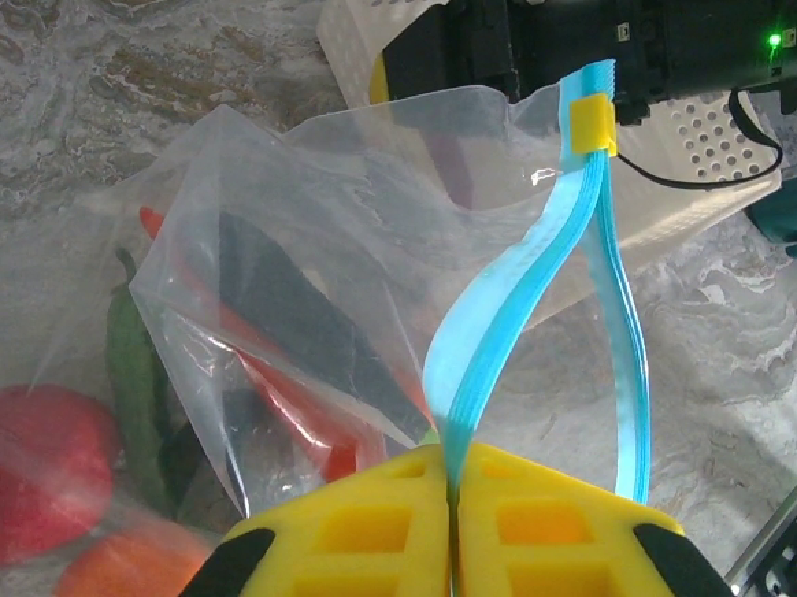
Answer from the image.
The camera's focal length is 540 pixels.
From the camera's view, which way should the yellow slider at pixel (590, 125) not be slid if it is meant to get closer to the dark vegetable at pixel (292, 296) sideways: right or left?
right
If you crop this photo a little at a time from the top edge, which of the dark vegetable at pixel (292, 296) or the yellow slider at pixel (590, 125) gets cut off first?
the yellow slider
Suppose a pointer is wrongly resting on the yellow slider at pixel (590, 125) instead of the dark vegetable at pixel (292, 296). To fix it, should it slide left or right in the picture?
left
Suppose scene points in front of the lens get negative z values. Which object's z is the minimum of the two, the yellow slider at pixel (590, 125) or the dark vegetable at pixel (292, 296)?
the dark vegetable
